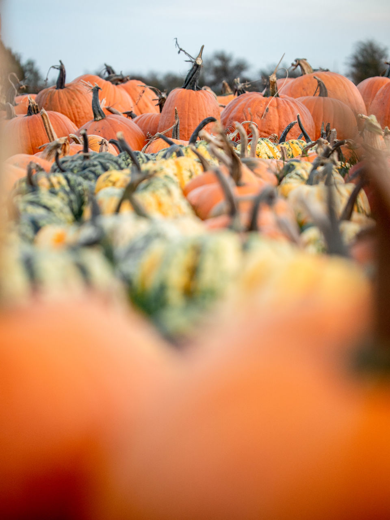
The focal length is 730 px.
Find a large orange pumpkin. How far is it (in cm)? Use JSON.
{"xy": [267, 113], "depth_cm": 244.7}
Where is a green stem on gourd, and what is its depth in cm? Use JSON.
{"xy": [257, 202], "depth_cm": 95.0}
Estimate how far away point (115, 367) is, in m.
0.903
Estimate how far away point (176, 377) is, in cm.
90.1
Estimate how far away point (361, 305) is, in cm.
89.0
